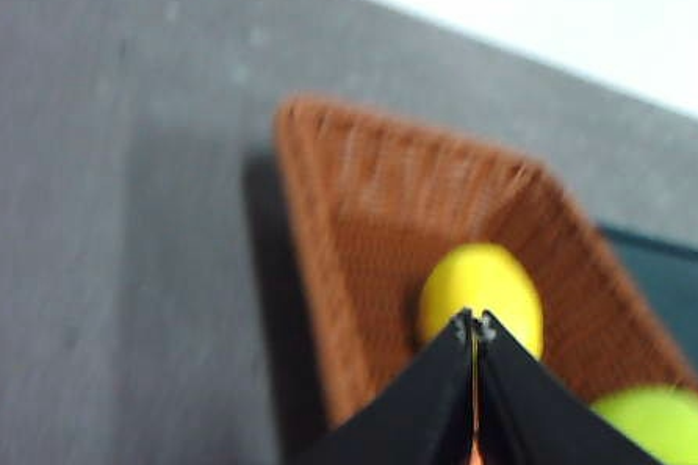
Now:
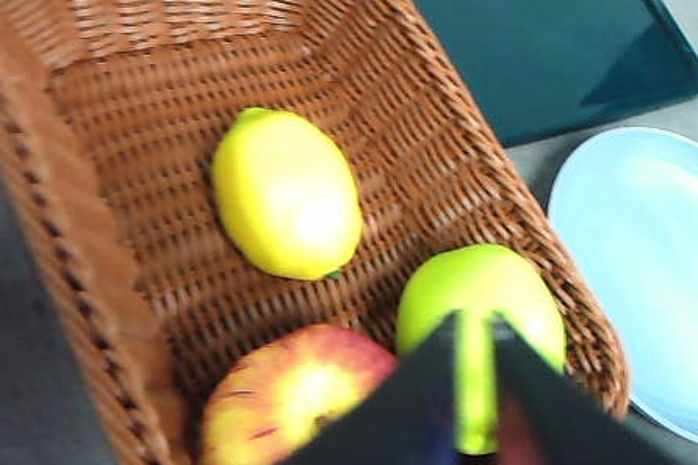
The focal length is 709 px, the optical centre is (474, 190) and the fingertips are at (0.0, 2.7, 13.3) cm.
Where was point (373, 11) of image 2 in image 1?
[554, 229]
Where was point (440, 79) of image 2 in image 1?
[607, 276]
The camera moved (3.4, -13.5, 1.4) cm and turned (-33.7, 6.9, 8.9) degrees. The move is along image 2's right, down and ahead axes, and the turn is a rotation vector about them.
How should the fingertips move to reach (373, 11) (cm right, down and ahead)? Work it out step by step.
In image 1: (554, 229)
Lens distortion: small
Corrected for the turn = (554, 229) rotated by (33.7, -6.9, -8.9) degrees = (441, -234)
Parallax in y = -234 − 11 = -245 px
Pixels from centre = -234 − 190 = -424 px
Depth = (focal length × move down − pixels from centre × move ahead) ÷ parallax = (709 × (-13.5) − (-424) × 1.4) ÷ (-245) = (-9571.5 − (-593.6)) ÷ (-245) = -8977.9 ÷ (-245) = 36.6 cm
Right of the camera = (x − centre x) × depth ÷ focal length = (373 − 474) × 36.6 ÷ 709 = -5.2 cm
Down from the camera = (y − centre y) × depth ÷ focal length = (11 − 190) × 36.6 ÷ 709 = -9.2 cm
Offset = (right, down, depth) − fingertips = (-5.2, -9.2, 36.6) − (0.0, 2.7, 13.3) = (-5.2, -11.9, 23.3) cm
Is that point where the fingertips would close? no
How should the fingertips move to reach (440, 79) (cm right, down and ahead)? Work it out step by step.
In image 1: (607, 276)
Lens distortion: small
Corrected for the turn = (607, 276) rotated by (33.7, -6.9, -8.9) degrees = (506, -183)
Parallax in y = -183 − 79 = -262 px
Pixels from centre = -183 − 190 = -373 px
Depth = (focal length × move down − pixels from centre × move ahead) ÷ parallax = (709 × (-13.5) − (-373) × 1.4) ÷ (-262) = (-9571.5 − (-522.2)) ÷ (-262) = -9049.3 ÷ (-262) = 34.5 cm
Right of the camera = (x − centre x) × depth ÷ focal length = (440 − 474) × 34.5 ÷ 709 = -1.7 cm
Down from the camera = (y − centre y) × depth ÷ focal length = (79 − 190) × 34.5 ÷ 709 = -5.4 cm
Offset = (right, down, depth) − fingertips = (-1.7, -5.4, 34.5) − (0.0, 2.7, 13.3) = (-1.7, -8.1, 21.2) cm
Is that point where the fingertips would close? no
